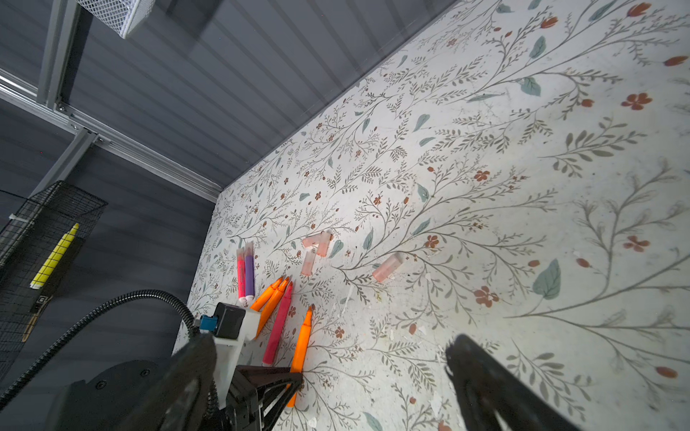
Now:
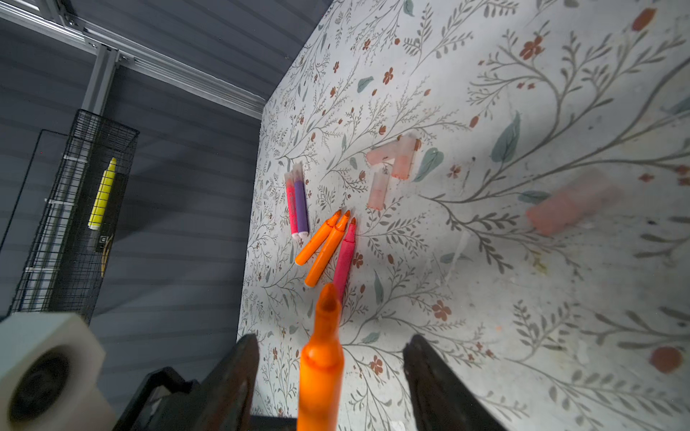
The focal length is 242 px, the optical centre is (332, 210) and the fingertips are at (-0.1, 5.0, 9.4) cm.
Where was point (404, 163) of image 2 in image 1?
[324, 247]
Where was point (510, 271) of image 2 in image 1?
[369, 303]
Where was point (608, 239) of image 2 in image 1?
[398, 283]
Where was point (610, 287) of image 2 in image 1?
[399, 303]
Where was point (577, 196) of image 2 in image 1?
[387, 265]
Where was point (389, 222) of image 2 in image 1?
[313, 283]
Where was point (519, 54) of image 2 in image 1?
[373, 201]
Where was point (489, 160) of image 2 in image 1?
[362, 248]
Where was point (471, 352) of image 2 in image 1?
[352, 351]
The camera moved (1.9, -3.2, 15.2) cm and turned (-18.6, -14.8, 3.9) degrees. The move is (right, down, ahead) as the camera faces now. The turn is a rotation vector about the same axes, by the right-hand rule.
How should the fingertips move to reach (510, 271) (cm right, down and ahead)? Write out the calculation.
Match in image 1: (369, 303)
Lens distortion: small
Corrected for the turn = (369, 303) rotated by (18.6, 14.8, -3.9) degrees = (436, 219)
Disparity in x = 436 - 510 = -74 px
Pixels from centre = 436 - 332 = 104 px
Depth = (focal length · move right - pixels from centre · move ahead) / disparity = (242 · 1.9 - 104 · 15.2) / (-74) = (459.8 - 1580.8) / (-74) = -1121 / (-74) = 15.1 cm
Right of the camera ≈ 11.2 cm
Down from the camera ≈ 3.6 cm
From the fingertips = (right, down, depth) - fingertips = (11.2, 3.6, 15.1) - (-0.1, 5.0, 9.4) = (11.3, -1.4, 5.7) cm
Would the fingertips close on that exact spot? no
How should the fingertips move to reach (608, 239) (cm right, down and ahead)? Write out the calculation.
Match in image 1: (398, 283)
Lens distortion: small
Corrected for the turn = (398, 283) rotated by (18.6, 14.8, -3.9) degrees = (470, 198)
Disparity in x = 470 - 608 = -138 px
Pixels from centre = 470 - 332 = 138 px
Depth = (focal length · move right - pixels from centre · move ahead) / disparity = (242 · 1.9 - 138 · 15.2) / (-138) = (459.8 - 2097.6) / (-138) = -1637.8 / (-138) = 11.9 cm
Right of the camera = (x - centre x) · depth / focal length = (608 - 332) · 11.9 / 242 = 13.6 cm
Down from the camera = (y - centre y) · depth / focal length = (239 - 210) · 11.9 / 242 = 1.4 cm
From the fingertips = (right, down, depth) - fingertips = (13.6, 1.4, 11.9) - (-0.1, 5.0, 9.4) = (13.7, -3.6, 2.5) cm
Would the fingertips close on that exact spot? no
